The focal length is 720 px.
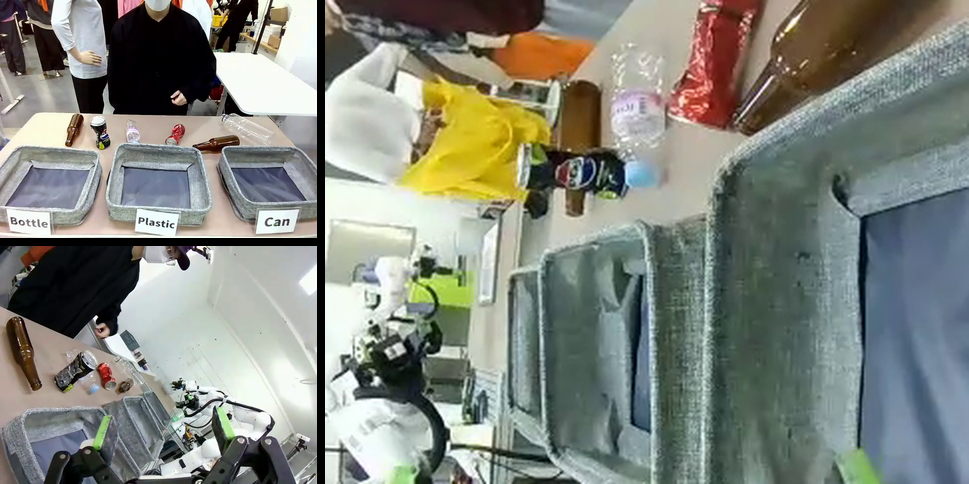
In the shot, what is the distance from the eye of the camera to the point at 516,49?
9.438ft

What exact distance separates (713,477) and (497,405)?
2.095 m

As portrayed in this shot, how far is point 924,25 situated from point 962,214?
119 mm

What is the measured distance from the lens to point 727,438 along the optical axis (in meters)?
0.403

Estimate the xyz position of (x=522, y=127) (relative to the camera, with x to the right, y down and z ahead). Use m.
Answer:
(-0.486, -0.450, 2.780)

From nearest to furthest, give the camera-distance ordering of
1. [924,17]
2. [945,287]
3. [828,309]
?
[945,287] → [924,17] → [828,309]

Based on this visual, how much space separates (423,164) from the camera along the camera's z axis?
8.570ft

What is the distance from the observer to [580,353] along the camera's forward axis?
749 millimetres

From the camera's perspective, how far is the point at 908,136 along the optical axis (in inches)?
13.58

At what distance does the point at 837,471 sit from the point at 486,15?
2.411 metres

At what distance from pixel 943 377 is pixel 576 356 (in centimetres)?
47.2

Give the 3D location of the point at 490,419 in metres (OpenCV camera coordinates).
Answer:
(-0.536, 0.607, 2.377)

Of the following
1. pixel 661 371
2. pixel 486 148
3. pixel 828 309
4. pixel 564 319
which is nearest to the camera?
pixel 828 309

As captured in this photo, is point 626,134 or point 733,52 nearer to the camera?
point 733,52

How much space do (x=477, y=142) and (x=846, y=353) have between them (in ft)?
8.037

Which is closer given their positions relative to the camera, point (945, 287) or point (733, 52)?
point (945, 287)

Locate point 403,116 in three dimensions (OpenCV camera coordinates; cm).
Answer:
(-91.4, -48.2, 258.0)

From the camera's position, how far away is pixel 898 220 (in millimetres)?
380

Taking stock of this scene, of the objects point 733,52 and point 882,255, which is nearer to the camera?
point 882,255

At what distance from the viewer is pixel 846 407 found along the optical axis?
0.400 meters

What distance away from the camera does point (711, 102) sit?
0.581m

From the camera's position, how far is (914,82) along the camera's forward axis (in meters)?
0.270

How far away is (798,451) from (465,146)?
2.440 m
